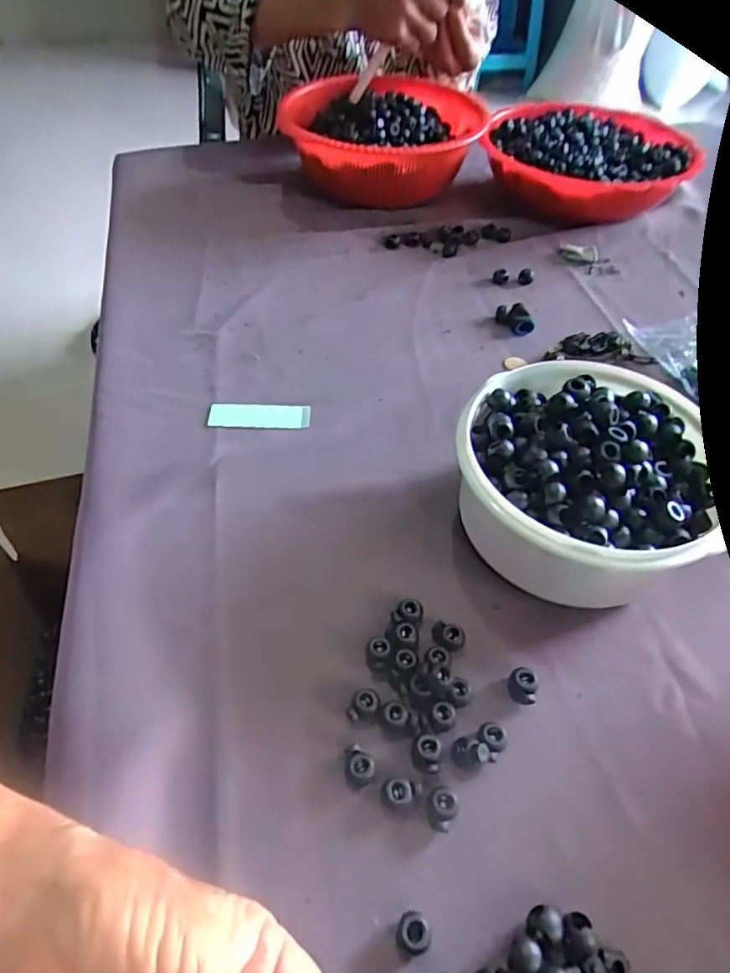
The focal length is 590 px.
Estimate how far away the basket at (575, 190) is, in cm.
69.7
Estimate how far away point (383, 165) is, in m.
0.664
